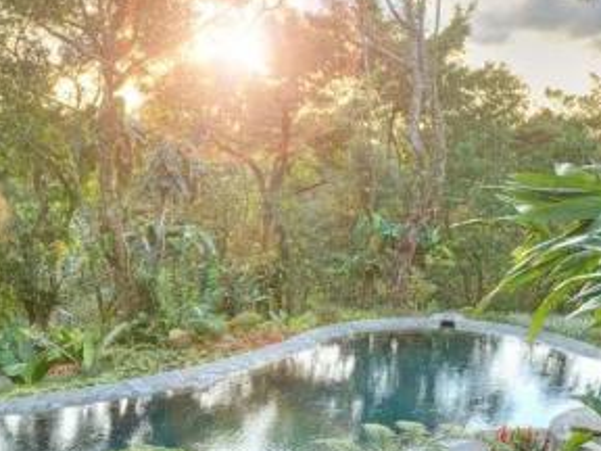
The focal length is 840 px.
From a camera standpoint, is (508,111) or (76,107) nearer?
(76,107)

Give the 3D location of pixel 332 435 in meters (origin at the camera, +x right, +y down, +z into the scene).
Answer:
(0.28, 1.83, 7.25)

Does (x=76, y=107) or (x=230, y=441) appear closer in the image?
(x=230, y=441)

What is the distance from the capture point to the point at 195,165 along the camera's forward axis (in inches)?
501

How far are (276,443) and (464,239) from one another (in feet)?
33.1

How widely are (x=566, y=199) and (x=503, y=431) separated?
16.3 feet

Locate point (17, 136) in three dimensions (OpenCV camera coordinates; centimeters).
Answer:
(-406, -127, 1193)

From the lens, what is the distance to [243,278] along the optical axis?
13.4 metres

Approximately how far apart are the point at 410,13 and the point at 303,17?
7.25ft

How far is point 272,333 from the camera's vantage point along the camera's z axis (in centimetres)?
1147

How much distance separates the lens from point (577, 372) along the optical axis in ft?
34.5

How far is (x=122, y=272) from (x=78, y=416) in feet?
11.9

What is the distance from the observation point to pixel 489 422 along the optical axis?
26.6ft

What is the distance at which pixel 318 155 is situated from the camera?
17.6 meters

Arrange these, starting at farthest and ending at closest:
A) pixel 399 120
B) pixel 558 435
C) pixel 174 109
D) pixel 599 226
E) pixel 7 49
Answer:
pixel 399 120 → pixel 174 109 → pixel 7 49 → pixel 558 435 → pixel 599 226

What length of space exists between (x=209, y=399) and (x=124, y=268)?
3.18 meters

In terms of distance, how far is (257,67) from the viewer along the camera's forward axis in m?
15.9

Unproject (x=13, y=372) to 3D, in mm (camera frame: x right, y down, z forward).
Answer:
(-3051, 1561, 8664)

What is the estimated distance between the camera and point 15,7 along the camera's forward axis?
417 inches

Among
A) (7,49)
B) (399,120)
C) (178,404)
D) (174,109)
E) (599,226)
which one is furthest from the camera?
(399,120)

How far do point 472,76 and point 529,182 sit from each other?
1728 cm

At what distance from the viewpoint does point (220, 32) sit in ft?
43.7
